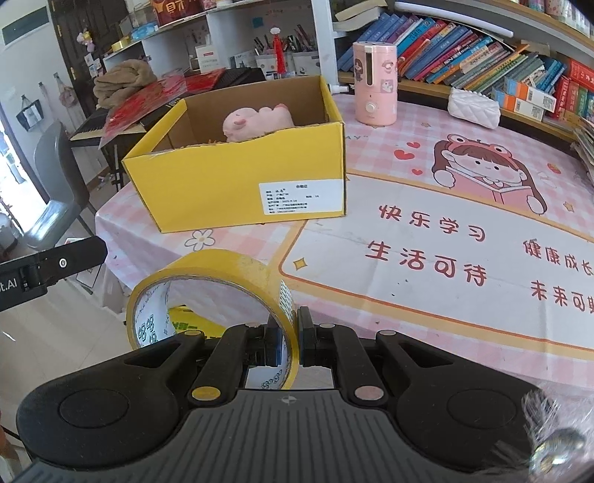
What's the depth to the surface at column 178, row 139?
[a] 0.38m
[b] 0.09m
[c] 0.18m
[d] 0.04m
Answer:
[a]
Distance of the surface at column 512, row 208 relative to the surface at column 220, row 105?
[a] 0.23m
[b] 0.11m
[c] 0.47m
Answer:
[c]
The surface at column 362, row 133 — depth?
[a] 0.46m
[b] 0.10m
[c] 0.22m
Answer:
[a]
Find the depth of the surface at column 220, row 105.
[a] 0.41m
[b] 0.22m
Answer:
[a]
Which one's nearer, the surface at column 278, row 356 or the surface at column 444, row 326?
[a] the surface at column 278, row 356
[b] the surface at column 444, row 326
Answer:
[a]
